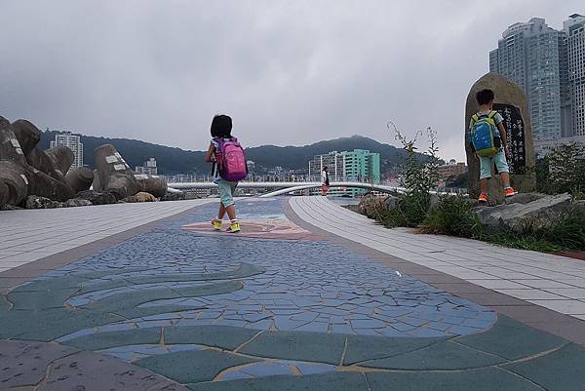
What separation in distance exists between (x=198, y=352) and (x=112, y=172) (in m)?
22.5

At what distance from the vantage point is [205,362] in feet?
6.73

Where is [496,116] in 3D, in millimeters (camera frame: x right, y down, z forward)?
(3517, -1360, 7934)

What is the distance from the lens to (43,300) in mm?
3084

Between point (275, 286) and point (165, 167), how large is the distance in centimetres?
5292

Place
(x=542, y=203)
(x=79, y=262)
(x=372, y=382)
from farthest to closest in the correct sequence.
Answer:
(x=542, y=203) → (x=79, y=262) → (x=372, y=382)

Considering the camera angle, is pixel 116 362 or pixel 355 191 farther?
pixel 355 191

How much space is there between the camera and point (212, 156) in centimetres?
717

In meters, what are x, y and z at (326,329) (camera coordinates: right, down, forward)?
(0.18, 0.73, 2.53)

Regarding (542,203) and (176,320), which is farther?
(542,203)

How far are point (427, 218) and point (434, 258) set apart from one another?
9.86 ft

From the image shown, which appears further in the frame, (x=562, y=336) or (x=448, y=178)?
(x=448, y=178)

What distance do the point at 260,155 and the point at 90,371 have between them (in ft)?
217

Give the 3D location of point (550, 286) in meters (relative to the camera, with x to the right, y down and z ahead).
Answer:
(2.08, 0.73, 3.71)

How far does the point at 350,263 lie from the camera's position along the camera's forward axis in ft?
15.5

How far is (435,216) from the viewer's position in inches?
305

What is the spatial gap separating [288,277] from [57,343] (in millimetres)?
2001

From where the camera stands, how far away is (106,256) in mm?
4941

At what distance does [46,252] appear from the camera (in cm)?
532

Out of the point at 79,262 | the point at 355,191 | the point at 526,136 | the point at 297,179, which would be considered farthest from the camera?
the point at 297,179

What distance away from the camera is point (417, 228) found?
8.28 meters

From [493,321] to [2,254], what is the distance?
197 inches

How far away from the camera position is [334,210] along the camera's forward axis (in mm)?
14219
